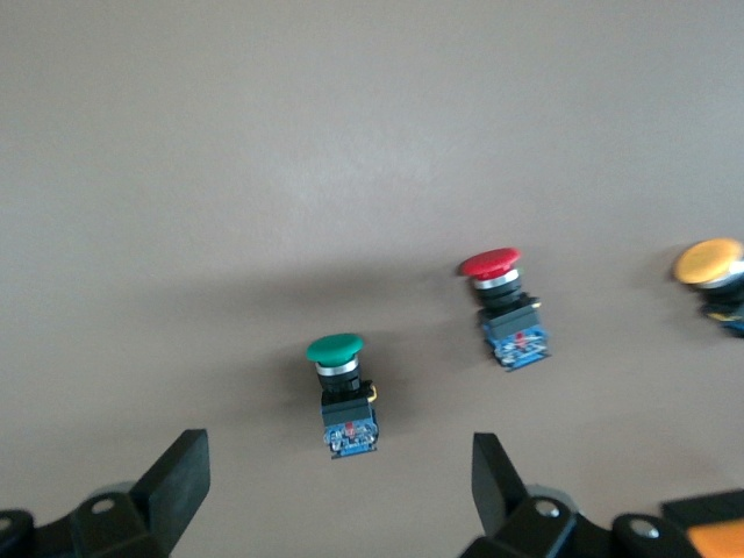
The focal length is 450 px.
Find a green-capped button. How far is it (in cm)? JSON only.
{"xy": [331, 351], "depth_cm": 30.2}
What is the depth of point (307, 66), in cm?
29.9
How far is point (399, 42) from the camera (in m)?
0.300
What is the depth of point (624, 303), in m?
0.331
